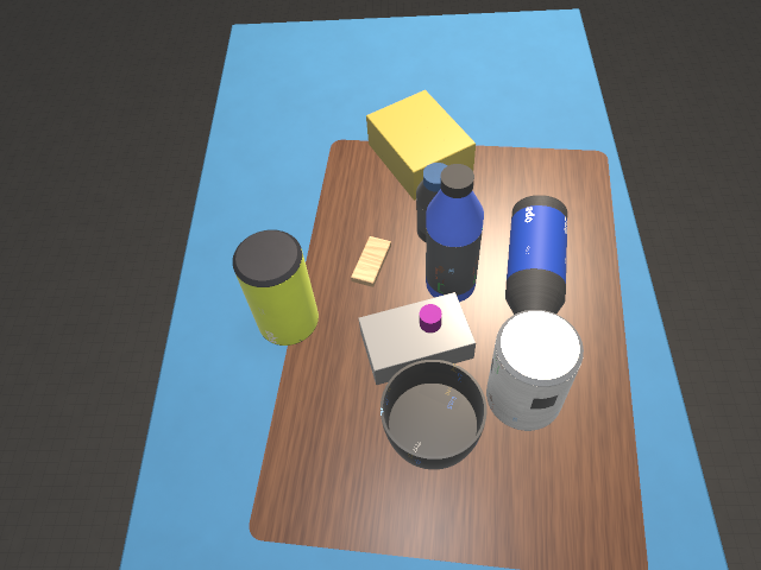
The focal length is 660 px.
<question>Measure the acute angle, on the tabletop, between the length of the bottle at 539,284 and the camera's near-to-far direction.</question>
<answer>roughly 15°</answer>
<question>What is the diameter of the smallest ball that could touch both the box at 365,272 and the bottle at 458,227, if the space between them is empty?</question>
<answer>roughly 2.0in</answer>
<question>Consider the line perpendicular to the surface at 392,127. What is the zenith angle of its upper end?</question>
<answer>roughly 0°</answer>
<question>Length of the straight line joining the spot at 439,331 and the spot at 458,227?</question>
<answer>roughly 4.4in</answer>
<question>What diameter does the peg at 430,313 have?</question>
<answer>roughly 0.9in</answer>
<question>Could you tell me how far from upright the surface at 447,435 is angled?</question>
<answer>roughly 90°</answer>
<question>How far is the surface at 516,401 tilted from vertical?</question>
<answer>roughly 0°</answer>
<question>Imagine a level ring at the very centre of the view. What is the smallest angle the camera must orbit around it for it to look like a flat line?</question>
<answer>roughly 57°</answer>
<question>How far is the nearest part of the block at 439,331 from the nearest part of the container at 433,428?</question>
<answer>roughly 0.3in</answer>
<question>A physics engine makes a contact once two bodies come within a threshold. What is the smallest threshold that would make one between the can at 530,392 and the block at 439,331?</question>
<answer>roughly 1.0in</answer>
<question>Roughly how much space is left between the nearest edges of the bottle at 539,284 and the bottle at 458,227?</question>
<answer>roughly 1.2in</answer>
